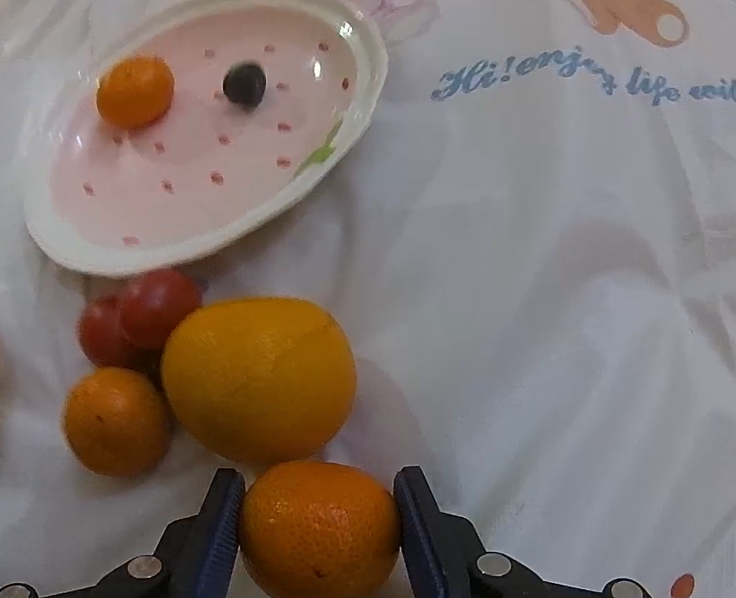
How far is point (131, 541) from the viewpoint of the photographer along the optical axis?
0.14 metres

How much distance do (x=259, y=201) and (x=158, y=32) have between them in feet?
0.53

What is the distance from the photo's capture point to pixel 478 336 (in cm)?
14.7

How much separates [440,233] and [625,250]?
73mm

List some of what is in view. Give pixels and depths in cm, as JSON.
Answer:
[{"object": "white printed cloth", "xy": [596, 280], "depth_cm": 15.1}, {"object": "small tangerine", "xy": [319, 533], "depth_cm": 9.3}]

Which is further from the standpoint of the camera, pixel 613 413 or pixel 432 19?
pixel 432 19

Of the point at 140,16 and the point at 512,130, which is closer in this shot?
the point at 512,130

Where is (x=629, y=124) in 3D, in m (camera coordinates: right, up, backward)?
(0.119, 0.083, -0.173)

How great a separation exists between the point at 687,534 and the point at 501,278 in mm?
111

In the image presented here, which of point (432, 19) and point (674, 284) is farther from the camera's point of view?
point (432, 19)

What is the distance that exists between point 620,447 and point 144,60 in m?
0.28

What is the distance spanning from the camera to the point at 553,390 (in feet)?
0.45

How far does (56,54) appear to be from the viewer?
0.857 feet

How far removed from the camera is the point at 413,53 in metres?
0.21

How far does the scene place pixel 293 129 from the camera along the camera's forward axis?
20.8 centimetres

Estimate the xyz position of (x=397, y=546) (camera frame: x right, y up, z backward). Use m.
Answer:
(0.009, -0.060, -0.101)

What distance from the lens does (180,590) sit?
0.06 m

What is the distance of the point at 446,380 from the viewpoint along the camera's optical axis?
5.69 inches
